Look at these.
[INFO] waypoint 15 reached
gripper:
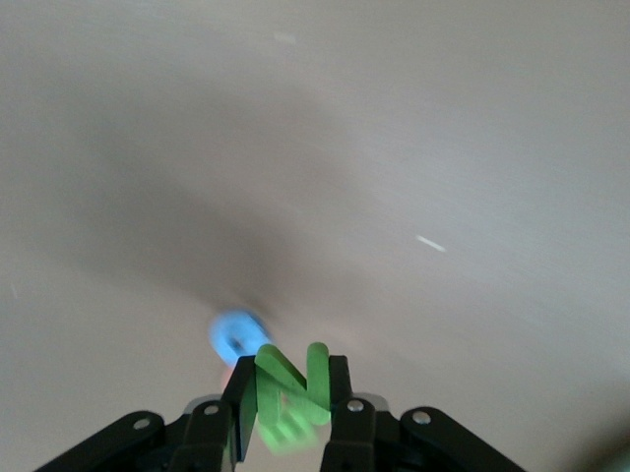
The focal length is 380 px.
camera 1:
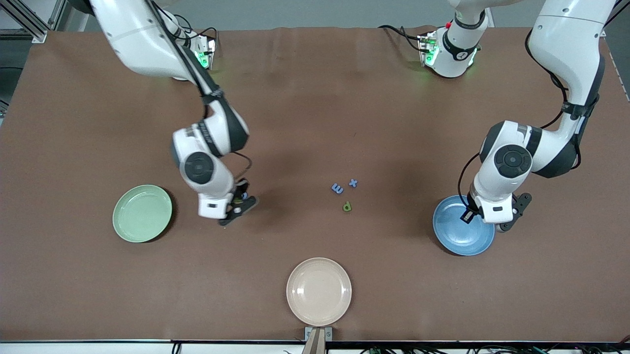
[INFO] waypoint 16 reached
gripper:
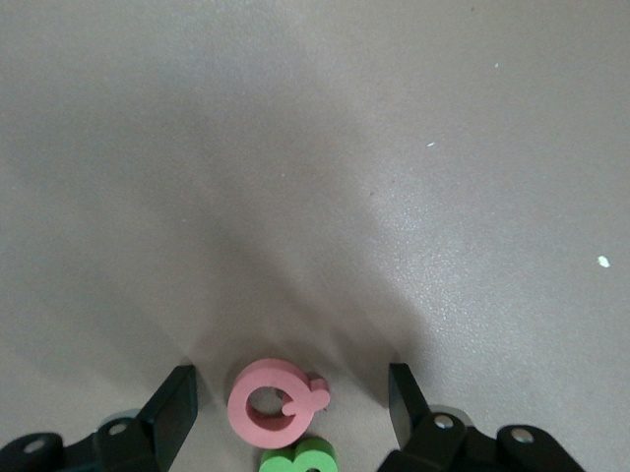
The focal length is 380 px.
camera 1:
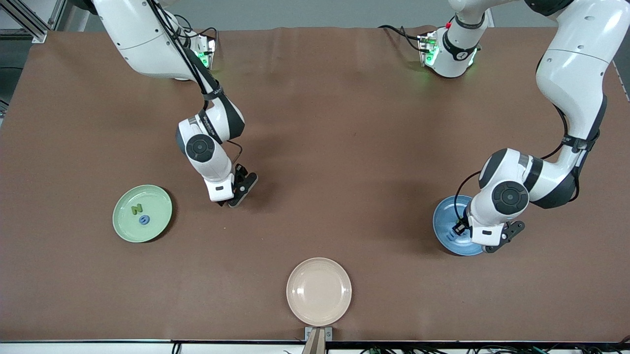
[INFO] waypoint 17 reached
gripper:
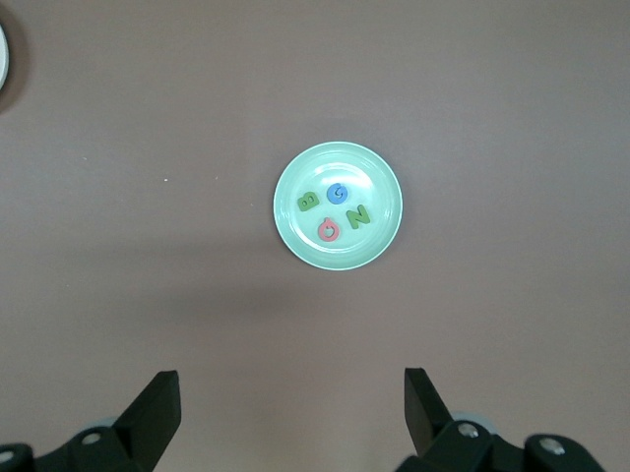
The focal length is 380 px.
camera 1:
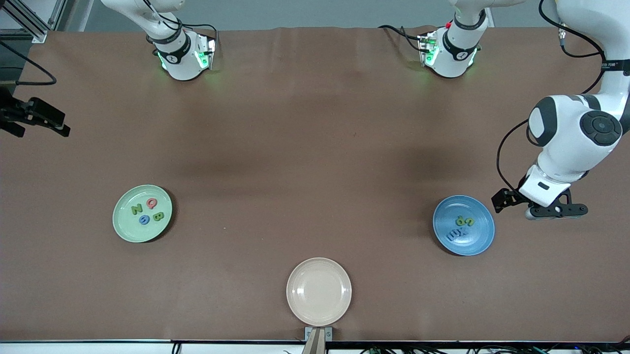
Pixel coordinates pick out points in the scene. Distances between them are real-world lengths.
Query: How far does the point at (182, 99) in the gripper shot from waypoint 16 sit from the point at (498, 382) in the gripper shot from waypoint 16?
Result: It comes to 16.0cm.
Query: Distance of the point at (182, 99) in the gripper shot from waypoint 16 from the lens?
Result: Roughly 13.4cm from the viewpoint.
